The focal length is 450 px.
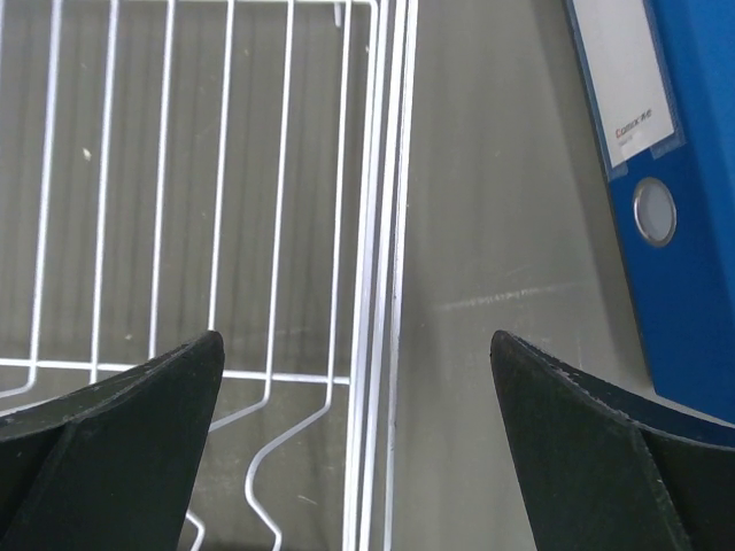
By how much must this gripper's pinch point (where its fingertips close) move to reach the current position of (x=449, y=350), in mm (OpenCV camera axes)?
(47, 17, 87)

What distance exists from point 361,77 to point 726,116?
0.166 metres

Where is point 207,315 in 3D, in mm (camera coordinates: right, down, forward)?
(-88, 20, 246)

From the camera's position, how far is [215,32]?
0.252 metres

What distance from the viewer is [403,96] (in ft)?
0.797

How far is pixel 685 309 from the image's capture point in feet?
0.609

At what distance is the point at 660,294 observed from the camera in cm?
20.1

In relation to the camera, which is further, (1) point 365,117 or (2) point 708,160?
(1) point 365,117

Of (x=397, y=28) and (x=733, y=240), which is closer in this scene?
(x=733, y=240)

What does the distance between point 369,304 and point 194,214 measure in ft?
0.358

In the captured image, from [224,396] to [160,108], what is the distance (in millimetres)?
166

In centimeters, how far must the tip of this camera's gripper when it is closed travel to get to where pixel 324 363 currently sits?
9.7

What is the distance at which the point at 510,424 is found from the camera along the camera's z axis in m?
0.129

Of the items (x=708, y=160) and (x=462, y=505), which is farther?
(x=462, y=505)

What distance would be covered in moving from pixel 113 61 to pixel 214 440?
0.222 metres

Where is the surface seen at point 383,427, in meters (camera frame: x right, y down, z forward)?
(0.008, 0.078, 0.237)

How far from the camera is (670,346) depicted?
0.202 m

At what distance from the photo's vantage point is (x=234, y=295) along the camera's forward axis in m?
0.245

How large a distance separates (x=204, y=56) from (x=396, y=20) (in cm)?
10.9

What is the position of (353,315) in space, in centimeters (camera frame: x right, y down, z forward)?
(-0.8, 1.9, 24.1)

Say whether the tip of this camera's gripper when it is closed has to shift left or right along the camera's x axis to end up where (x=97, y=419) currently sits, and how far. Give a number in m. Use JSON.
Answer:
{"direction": "left", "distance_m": 0.044}

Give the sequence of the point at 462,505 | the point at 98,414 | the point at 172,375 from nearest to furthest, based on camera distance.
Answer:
1. the point at 98,414
2. the point at 172,375
3. the point at 462,505

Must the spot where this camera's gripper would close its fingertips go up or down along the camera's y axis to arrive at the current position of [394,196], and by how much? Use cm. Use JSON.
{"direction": "up", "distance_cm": 6.4}

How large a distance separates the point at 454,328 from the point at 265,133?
0.147 m

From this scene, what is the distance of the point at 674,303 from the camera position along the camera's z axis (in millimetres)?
192

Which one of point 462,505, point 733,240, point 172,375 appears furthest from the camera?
point 462,505

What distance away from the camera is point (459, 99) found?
0.790ft
